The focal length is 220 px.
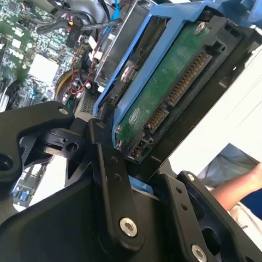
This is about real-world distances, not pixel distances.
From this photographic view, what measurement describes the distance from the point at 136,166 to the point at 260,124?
657mm

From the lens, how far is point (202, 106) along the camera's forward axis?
0.314 ft

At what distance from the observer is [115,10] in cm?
29.6

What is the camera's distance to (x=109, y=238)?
2.41 inches

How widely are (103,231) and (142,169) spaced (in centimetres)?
5.0

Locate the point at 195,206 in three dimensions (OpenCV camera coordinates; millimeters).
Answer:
(32, 38, 111)

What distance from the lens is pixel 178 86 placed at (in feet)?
0.32

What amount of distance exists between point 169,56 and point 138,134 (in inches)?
1.64

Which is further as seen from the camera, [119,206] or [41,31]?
[41,31]

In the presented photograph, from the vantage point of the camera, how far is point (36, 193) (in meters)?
0.37

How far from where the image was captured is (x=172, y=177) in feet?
0.36

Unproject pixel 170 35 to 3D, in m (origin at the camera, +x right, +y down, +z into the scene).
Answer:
(0.020, -0.048, 0.110)

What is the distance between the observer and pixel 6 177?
0.06 meters

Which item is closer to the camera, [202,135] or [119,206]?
[119,206]

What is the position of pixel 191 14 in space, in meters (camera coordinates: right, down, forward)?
(0.027, -0.053, 0.099)

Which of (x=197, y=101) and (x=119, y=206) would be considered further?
(x=197, y=101)

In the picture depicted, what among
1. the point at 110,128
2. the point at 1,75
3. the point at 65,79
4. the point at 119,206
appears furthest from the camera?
the point at 1,75

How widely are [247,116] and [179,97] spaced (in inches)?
20.21

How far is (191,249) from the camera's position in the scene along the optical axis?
0.07 meters

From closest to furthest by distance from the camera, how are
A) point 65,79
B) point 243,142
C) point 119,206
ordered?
point 119,206, point 65,79, point 243,142

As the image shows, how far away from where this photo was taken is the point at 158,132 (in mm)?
103
